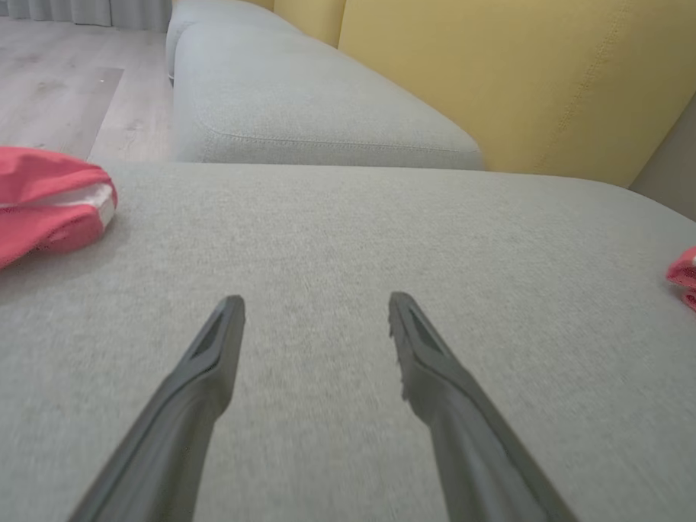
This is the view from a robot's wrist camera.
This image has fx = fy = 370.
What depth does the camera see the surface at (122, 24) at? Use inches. Depth: 113.9 inches.
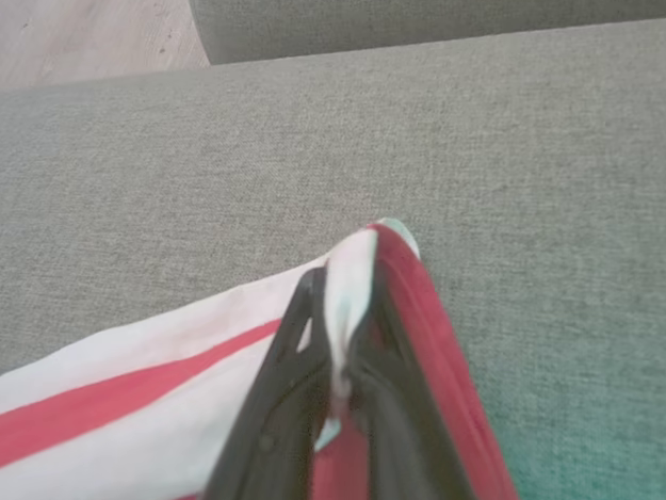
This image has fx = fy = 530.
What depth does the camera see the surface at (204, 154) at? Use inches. Depth: 7.1 inches.
